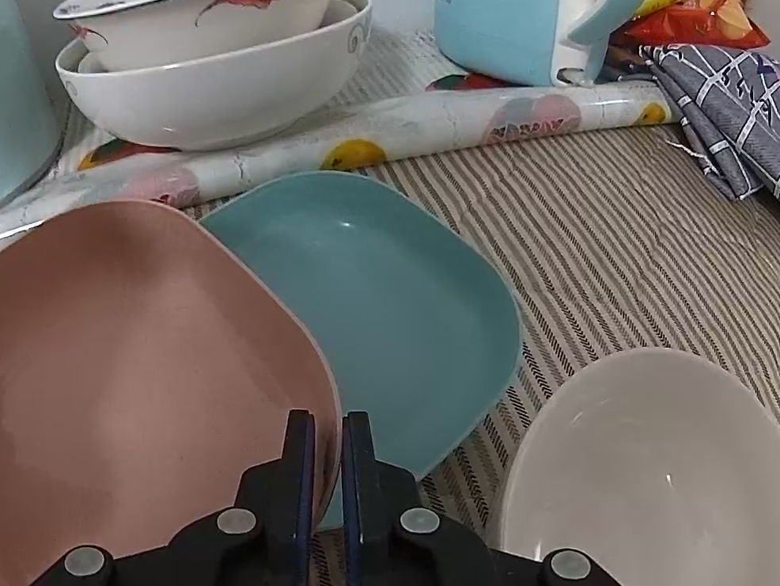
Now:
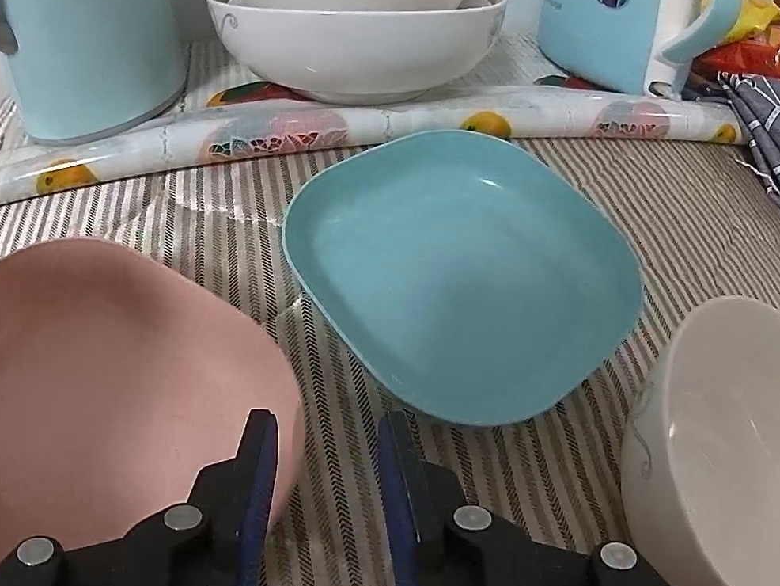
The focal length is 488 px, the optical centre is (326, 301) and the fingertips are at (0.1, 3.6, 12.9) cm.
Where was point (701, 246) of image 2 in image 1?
[619, 255]
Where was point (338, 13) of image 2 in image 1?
[169, 66]
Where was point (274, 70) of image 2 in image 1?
[126, 130]
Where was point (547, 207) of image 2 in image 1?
[413, 245]
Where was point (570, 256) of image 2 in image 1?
[442, 296]
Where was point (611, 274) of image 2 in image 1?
[488, 321]
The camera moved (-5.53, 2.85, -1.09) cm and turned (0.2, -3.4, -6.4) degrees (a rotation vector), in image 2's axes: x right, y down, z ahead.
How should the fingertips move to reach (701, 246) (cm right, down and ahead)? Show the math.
In image 1: (619, 255)
Lens distortion: too large to triangulate
Estimated depth ≈ 23.5 cm
Right of the camera ≈ 23.2 cm
Down from the camera ≈ -3.4 cm
Offset = (right, down, depth) - fingertips = (23.2, -3.4, 23.5) - (0.1, 3.6, 12.9) = (23.1, -7.0, 10.6) cm
If I closed now, would that point be between the fingertips? no
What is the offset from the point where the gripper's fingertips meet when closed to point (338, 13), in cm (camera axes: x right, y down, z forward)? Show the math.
In image 1: (169, 66)
Lens distortion: too large to triangulate
Estimated depth ≈ 20.6 cm
Right of the camera ≈ 0.6 cm
Down from the camera ≈ -13.9 cm
Offset = (right, down, depth) - fingertips = (0.6, -13.9, 20.6) - (0.1, 3.6, 12.9) = (0.5, -17.5, 7.7) cm
If I closed now, would that point be between the fingertips? no
